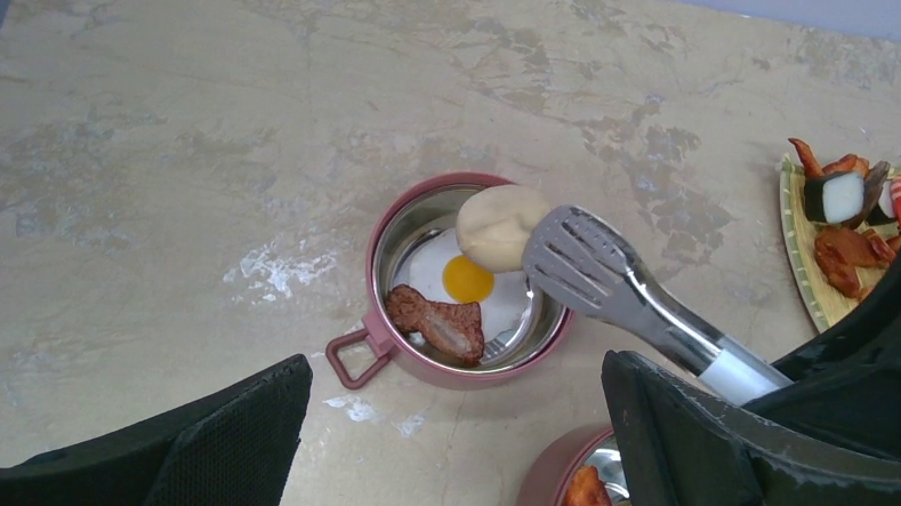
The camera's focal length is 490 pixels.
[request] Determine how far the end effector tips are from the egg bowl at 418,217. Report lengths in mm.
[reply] Approximately 224 mm.
